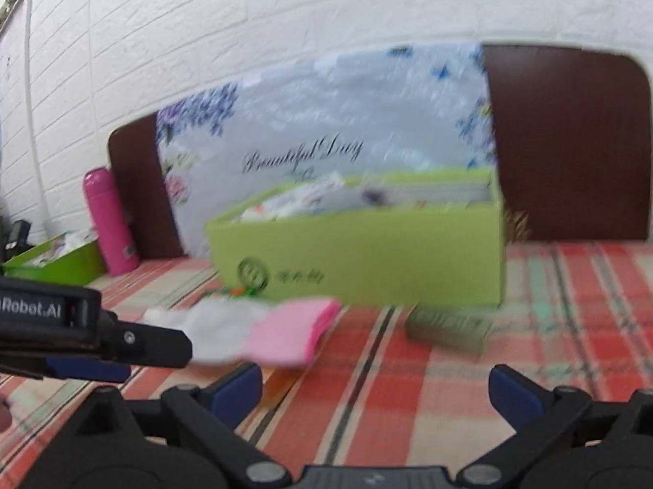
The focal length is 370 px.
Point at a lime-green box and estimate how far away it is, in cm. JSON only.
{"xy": [363, 263], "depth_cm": 31.2}
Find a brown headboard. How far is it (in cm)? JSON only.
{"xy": [567, 143], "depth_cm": 37.0}
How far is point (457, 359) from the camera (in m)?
0.252
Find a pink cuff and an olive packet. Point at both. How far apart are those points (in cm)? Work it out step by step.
Pink cuff: at (292, 333), depth ≈ 23.6 cm
Olive packet: at (447, 327), depth ≈ 25.6 cm
Offset across the image ≈ 10.5 cm
Depth offset = 25.6 − 23.6 = 2.0 cm
Straight-line distance = √(offset across the image² + depth offset²) = √(10.5² + 2.0²) = 10.7 cm
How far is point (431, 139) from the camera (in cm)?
40.8
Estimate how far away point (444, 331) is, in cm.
25.7
